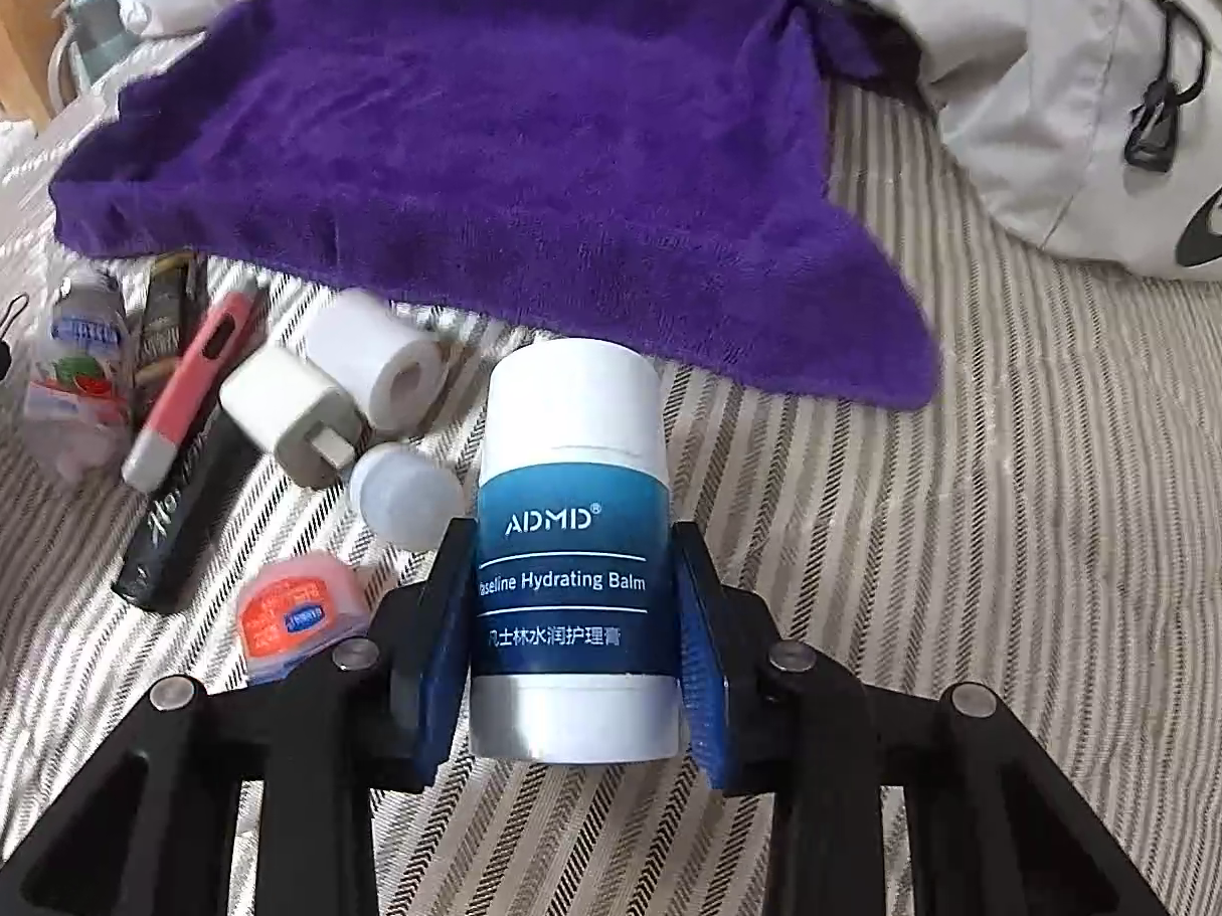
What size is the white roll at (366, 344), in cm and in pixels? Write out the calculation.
Real span ≈ 4.0 cm
Edges: (328, 305), (428, 408)
Span in pixels = √((428 - 328)² + (408 - 305)²) = 144 px
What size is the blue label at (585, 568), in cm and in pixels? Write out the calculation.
Real span ≈ 3.0 cm
Edges: (478, 568), (669, 569)
Span in pixels = √((669 - 478)² + (569 - 568)²) = 191 px
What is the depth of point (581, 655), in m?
0.082
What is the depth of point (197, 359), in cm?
16.6
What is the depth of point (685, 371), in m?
0.176
